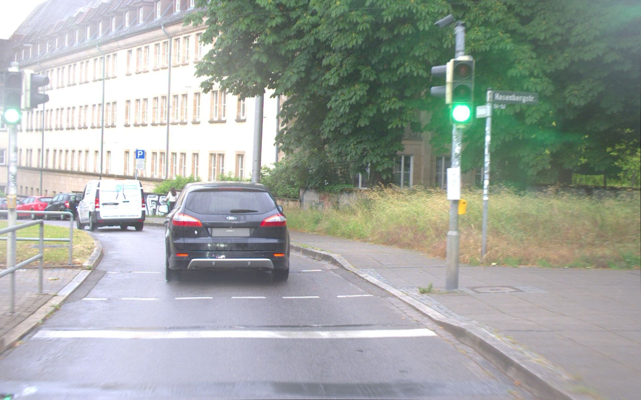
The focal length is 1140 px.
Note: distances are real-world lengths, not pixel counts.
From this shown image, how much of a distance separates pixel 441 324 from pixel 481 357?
2184 mm

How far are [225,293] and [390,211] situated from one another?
51.1 ft

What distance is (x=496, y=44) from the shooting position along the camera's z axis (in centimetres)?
2936

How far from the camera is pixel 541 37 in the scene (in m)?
30.3

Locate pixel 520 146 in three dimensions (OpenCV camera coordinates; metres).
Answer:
(6.10, -1.47, 34.44)

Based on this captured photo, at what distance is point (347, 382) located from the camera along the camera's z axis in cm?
874

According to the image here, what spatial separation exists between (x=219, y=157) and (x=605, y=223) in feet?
172

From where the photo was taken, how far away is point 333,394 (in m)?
8.24

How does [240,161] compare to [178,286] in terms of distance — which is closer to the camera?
[178,286]

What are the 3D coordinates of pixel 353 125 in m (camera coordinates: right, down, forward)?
(1.03, -2.08, 33.76)

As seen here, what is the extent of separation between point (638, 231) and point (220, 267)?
26.1 feet

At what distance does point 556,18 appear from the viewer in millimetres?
30535

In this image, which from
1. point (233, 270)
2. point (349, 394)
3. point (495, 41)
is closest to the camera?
point (349, 394)

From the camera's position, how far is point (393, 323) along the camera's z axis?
12311mm

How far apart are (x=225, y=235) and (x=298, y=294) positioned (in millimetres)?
1288

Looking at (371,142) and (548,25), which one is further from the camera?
(371,142)

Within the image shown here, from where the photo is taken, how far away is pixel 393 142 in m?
33.1

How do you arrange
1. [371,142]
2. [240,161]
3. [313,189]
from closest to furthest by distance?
[371,142]
[313,189]
[240,161]

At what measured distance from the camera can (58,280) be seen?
16.2m

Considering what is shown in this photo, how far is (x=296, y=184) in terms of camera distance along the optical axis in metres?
54.1

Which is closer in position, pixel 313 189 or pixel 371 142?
pixel 371 142

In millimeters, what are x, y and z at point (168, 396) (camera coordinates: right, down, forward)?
(-1056, 1409, 8072)

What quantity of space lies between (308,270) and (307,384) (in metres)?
10.5
